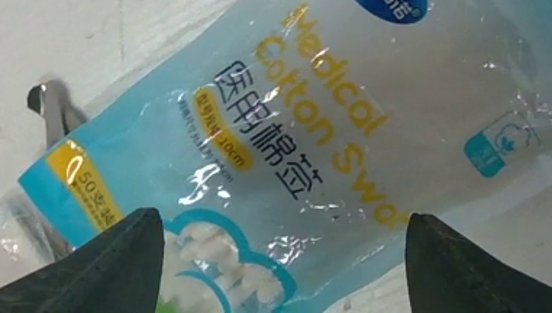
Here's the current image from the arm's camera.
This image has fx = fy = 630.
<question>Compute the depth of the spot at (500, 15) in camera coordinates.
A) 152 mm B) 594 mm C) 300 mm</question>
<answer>A) 152 mm</answer>
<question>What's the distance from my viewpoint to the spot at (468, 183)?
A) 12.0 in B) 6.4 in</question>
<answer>B) 6.4 in</answer>
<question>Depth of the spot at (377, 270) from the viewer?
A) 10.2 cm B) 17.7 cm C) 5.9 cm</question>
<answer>B) 17.7 cm</answer>
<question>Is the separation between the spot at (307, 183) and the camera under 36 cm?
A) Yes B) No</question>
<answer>A) Yes</answer>
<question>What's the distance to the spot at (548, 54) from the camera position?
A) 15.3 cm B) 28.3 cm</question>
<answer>A) 15.3 cm</answer>
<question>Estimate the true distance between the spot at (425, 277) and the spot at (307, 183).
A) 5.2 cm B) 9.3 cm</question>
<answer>A) 5.2 cm</answer>
